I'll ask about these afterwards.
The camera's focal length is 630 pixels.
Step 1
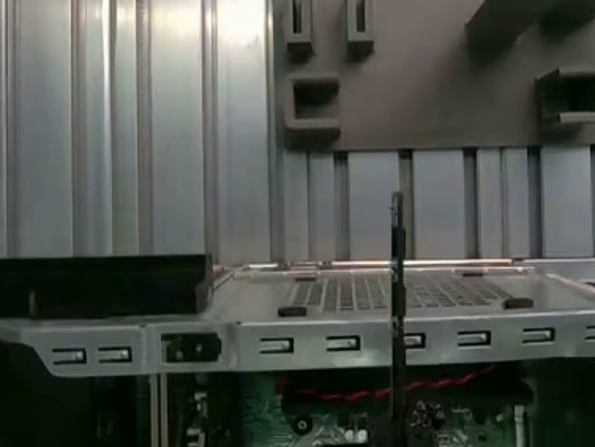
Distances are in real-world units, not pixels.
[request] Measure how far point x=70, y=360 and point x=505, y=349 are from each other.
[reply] Around 14.5 cm
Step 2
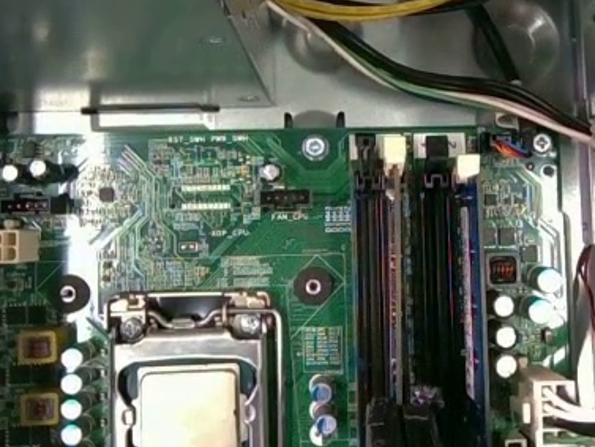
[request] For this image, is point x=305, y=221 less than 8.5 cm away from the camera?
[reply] No
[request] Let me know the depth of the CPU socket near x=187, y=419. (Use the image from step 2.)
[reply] Around 19.4 cm
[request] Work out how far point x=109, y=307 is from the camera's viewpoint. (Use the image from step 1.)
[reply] Around 23.2 cm
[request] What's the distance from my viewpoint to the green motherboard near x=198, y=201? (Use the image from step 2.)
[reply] Around 20.0 cm
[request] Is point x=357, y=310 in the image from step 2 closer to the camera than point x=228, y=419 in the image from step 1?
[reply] Yes
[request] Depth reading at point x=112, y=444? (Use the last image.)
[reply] Around 19.5 cm
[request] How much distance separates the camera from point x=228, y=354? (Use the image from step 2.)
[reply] Around 19.4 cm
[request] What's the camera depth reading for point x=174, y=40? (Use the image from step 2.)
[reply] Around 13.2 cm
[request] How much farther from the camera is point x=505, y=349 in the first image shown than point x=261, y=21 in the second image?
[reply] 3.6 cm
